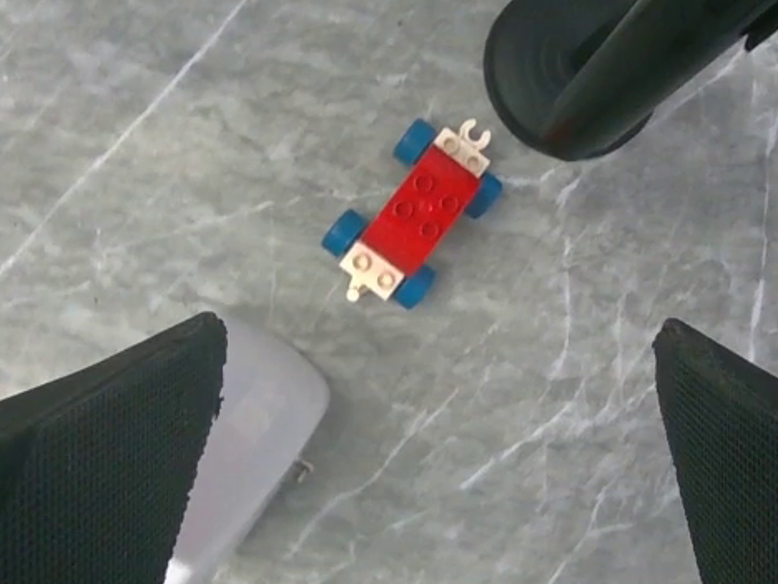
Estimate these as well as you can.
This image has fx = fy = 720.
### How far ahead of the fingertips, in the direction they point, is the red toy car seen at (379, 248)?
5.9 in

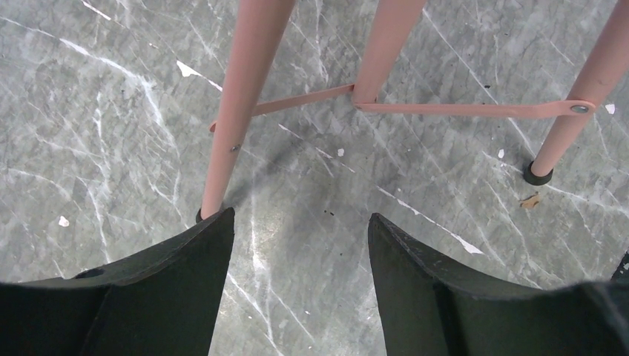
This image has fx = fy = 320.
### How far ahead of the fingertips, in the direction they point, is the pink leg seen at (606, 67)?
1.6 in

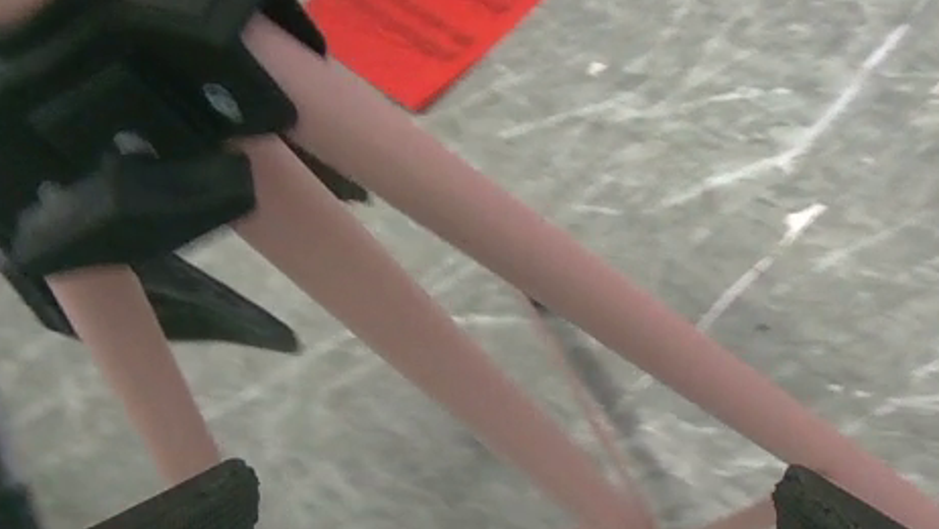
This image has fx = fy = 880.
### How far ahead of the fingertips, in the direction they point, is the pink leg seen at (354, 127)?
1.5 in

